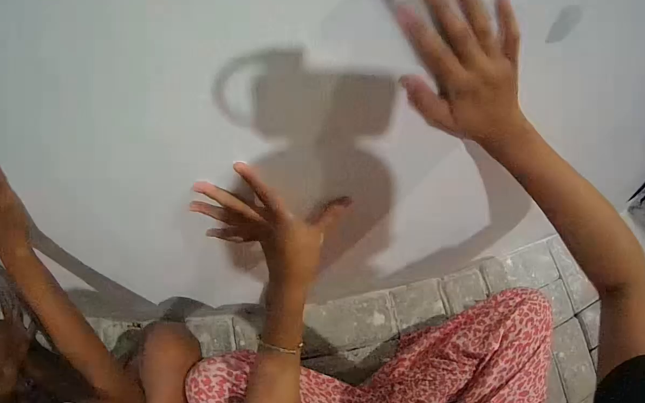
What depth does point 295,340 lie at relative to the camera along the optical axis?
0.35 meters

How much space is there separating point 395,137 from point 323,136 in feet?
0.24

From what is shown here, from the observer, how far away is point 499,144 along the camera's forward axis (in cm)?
26.9

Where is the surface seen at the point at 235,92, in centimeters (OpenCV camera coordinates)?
(-6.6, -8.2, 23.8)

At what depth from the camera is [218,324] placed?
64.0 cm

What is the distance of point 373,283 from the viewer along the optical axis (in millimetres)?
642

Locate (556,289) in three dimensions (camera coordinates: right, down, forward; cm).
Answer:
(56.2, 23.2, 64.0)

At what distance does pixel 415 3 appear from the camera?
0.20 m

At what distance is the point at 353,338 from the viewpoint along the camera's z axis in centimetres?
62.9

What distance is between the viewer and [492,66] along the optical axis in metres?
0.22

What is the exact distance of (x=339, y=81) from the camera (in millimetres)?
246

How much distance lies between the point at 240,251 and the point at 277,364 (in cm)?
17.1

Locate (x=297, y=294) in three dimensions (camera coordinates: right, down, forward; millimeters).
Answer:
(-27, 101, 351)

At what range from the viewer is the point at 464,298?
65.7 centimetres
